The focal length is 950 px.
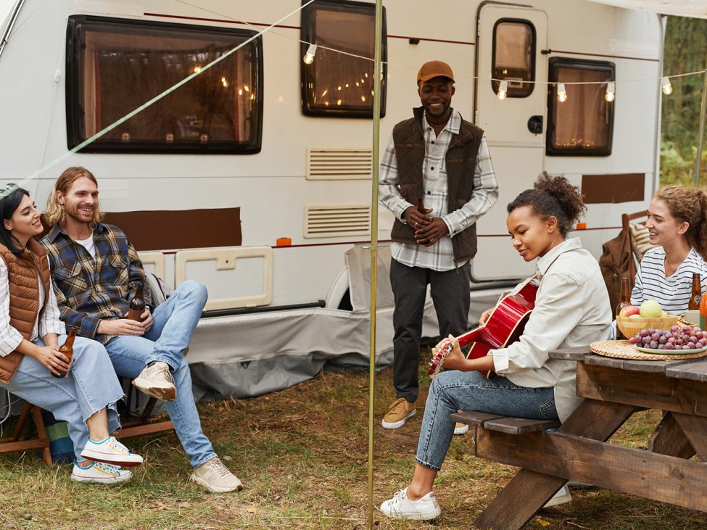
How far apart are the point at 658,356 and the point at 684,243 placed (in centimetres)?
103

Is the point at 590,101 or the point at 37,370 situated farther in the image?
the point at 590,101

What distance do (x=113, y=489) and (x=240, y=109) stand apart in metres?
2.13

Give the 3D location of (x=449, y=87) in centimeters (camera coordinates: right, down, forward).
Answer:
(50, -93, 496)

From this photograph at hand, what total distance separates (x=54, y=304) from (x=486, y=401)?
203cm

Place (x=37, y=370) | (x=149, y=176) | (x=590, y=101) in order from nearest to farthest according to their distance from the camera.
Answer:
1. (x=37, y=370)
2. (x=149, y=176)
3. (x=590, y=101)

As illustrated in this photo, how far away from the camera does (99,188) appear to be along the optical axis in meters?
4.72

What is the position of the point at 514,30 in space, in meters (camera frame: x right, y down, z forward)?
(1.04, -1.52, 6.14)

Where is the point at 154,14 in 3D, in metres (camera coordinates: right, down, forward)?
(-1.00, -1.26, 4.80)

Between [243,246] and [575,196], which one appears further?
[243,246]

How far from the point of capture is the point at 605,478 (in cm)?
325

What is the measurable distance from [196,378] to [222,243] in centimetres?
77

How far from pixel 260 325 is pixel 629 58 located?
343 cm

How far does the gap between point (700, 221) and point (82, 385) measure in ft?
8.89

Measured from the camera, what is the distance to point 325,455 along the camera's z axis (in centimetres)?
464

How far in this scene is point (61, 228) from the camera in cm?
443

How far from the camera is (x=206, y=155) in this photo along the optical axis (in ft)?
16.5

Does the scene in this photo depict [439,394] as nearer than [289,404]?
Yes

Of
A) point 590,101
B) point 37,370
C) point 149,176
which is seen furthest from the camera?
point 590,101

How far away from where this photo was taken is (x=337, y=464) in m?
4.52

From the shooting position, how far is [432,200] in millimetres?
5044

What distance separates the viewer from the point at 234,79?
16.7 ft

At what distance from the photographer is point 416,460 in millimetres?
3561
